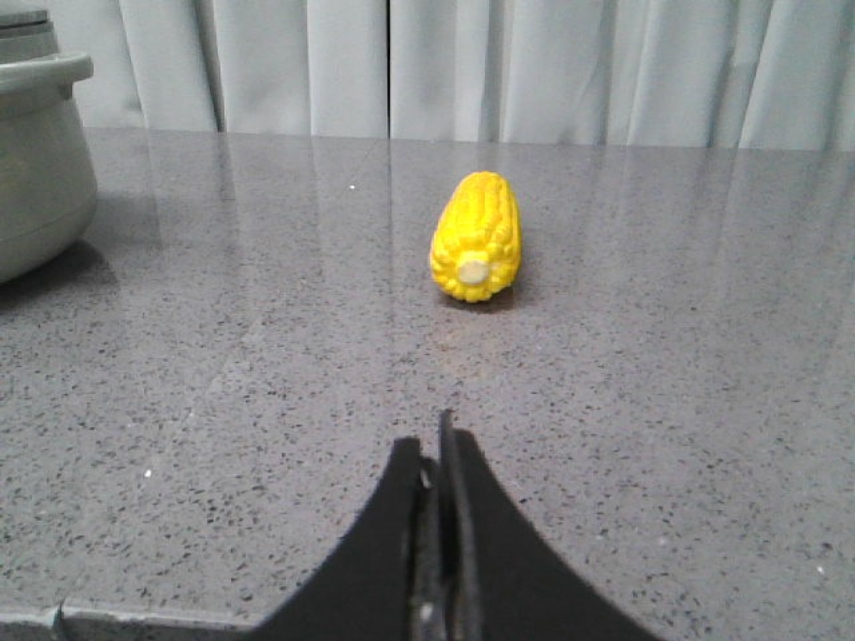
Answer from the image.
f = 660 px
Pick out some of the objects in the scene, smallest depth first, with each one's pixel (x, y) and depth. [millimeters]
yellow corn cob: [476, 246], 345 mm
gray pot: [48, 182], 362 mm

